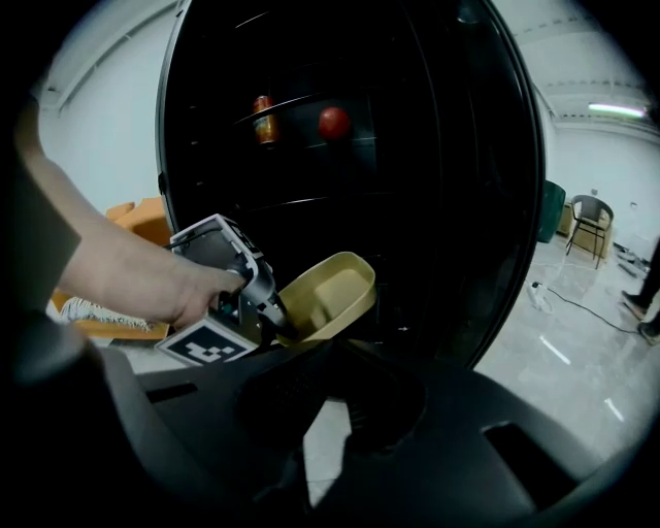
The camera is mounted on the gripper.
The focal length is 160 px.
Q: The container at pixel x=326, y=293 — depth? Round it.
A: I'd estimate 27 centimeters.
Q: Distance of point x=340, y=308 from the lens? Round it.
A: I'd estimate 24 centimeters.
Q: How far is point x=232, y=335 from where the picture was taken? Round it.
A: 9 centimeters, roughly.
Q: How far is point x=218, y=225 from where the picture was taken? Round it.
A: Its depth is about 14 centimeters.
Q: Say which is more distant from the camera: point x=325, y=270 or point x=268, y=293.
A: Point x=325, y=270 sits farther back.
